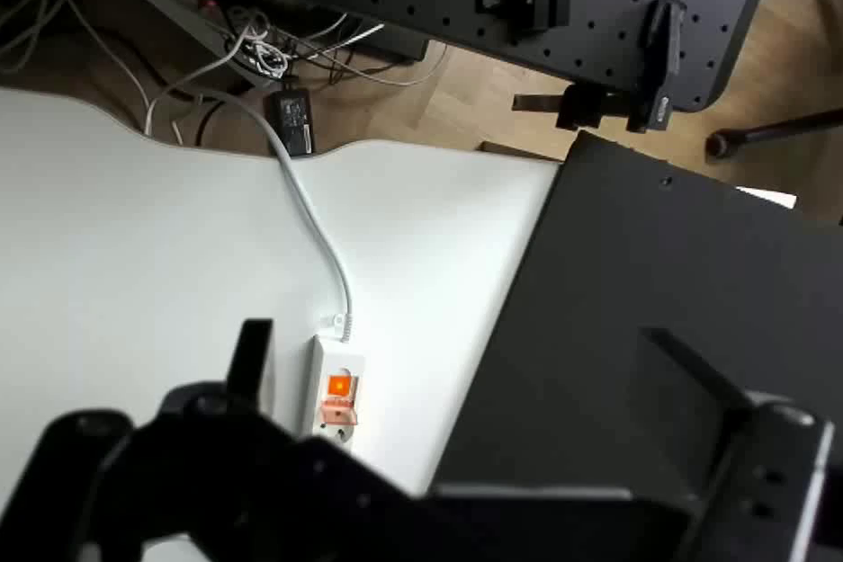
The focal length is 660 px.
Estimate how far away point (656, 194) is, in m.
0.666
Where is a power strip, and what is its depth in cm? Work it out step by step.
Position in the image: (337, 357)
Endpoints: (308, 389), (358, 394)
Size in pixels = √((358 − 308)² + (394 − 389)²) = 50 px
True size ≈ 5.0 cm
Depth = focal length × true size / size in pixels = 660 × 5.0 / 50 = 66.0 cm
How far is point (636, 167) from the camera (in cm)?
65.7
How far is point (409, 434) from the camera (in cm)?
71.3
